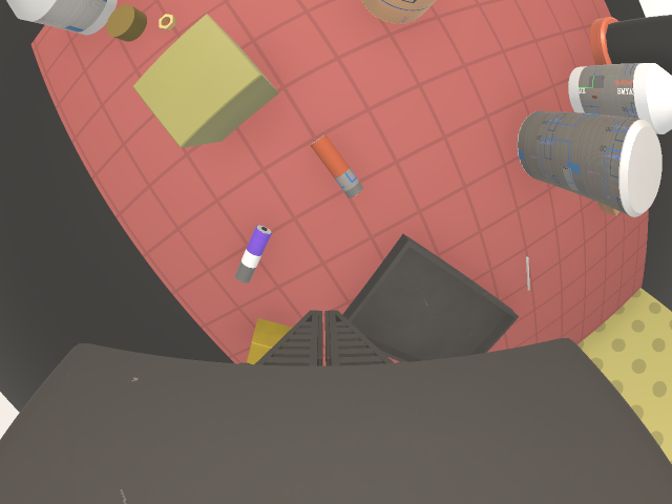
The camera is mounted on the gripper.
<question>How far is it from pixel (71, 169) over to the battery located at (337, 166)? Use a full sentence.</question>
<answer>Between pixel (71, 169) and the battery located at (337, 166), the distance is 1251 millimetres.</answer>
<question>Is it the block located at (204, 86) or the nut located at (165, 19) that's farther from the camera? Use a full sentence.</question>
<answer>When the block located at (204, 86) and the nut located at (165, 19) are compared by camera distance, the farther is the nut.</answer>
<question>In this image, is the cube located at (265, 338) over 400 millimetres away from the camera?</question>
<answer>no</answer>
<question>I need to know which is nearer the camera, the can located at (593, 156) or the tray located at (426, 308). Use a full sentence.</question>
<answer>Of the tray located at (426, 308) and the can located at (593, 156), the one nearer the lens is the can.</answer>
